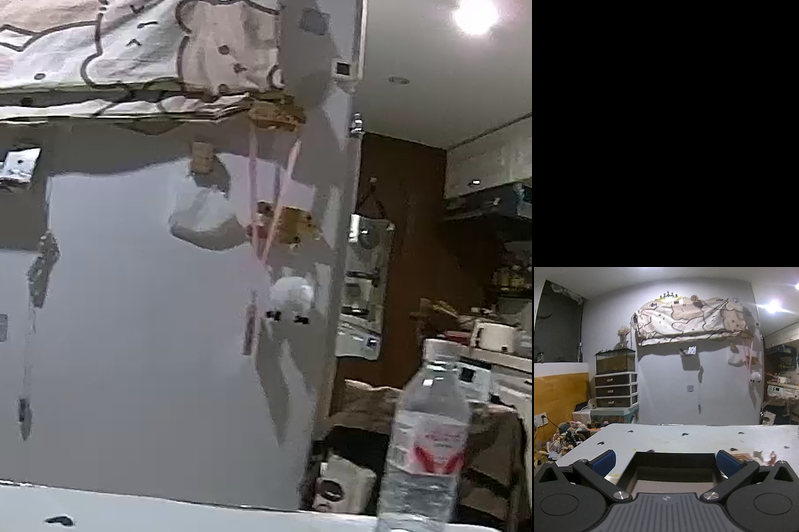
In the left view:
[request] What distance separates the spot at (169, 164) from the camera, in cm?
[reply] 129.8 cm
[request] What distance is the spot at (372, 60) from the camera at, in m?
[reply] 2.562 m
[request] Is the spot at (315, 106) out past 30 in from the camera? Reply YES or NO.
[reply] YES
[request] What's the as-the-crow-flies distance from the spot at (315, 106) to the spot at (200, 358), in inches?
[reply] 22.2 in
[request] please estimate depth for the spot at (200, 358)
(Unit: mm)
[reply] 1294 mm
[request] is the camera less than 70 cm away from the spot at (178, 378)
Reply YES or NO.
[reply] NO
